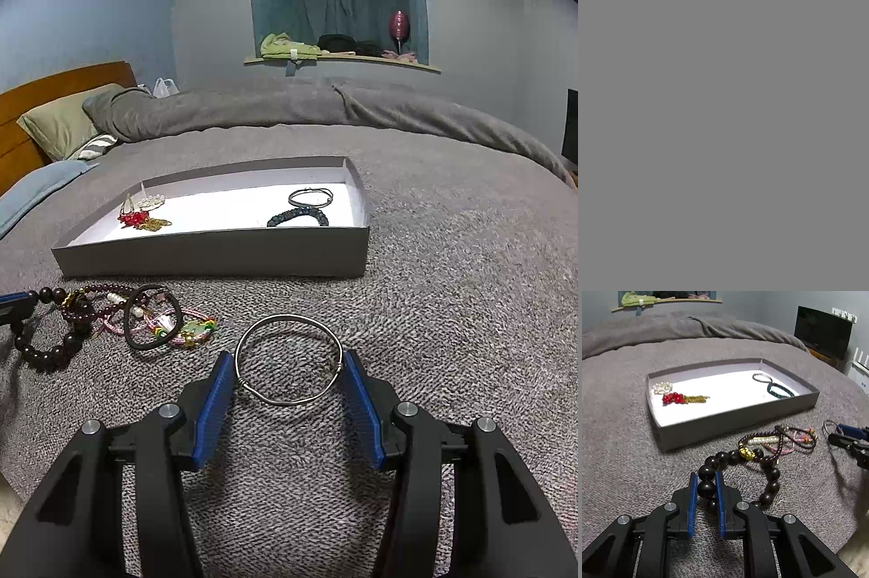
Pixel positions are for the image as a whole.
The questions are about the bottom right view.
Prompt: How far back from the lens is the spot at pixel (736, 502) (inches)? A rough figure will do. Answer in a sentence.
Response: Relative to the camera, the spot at pixel (736, 502) sits at a depth of 3 inches.

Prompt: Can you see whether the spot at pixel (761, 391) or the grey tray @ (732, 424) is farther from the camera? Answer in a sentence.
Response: Comparing how far the spot at pixel (761, 391) and the grey tray @ (732, 424) are from the camera, the farther is the spot at pixel (761, 391).

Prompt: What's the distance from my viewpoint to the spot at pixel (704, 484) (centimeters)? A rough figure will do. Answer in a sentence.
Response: From the lens, the spot at pixel (704, 484) is about 12 centimeters away.

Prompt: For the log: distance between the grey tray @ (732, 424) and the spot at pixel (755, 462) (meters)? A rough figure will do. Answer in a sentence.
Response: The actual distance between the grey tray @ (732, 424) and the spot at pixel (755, 462) is close to 0.05 meters.

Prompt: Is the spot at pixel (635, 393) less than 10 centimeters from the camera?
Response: no

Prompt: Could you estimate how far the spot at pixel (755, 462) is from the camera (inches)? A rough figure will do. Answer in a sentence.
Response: From where the picture was taken, the spot at pixel (755, 462) is about 6 inches away.

